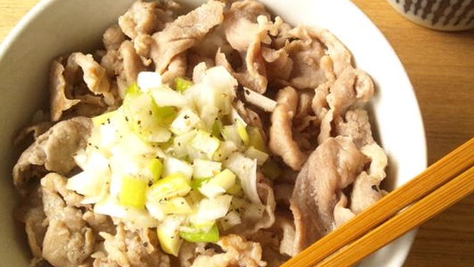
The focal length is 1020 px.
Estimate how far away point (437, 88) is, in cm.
37.4
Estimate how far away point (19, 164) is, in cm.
33.7
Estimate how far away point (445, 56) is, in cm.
37.7
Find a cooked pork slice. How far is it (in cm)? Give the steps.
Position in the image: (322, 187)
Opposite edges: (295, 249), (345, 137)
Size in pixels = √((345 − 295)² + (249 − 137)²) = 123 px
Real size ≈ 4.0 cm
Depth = focal length × real size ÷ size in pixels = 1020 × 4.0 ÷ 123 = 33.2 cm
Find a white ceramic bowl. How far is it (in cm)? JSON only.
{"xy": [83, 30], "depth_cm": 35.3}
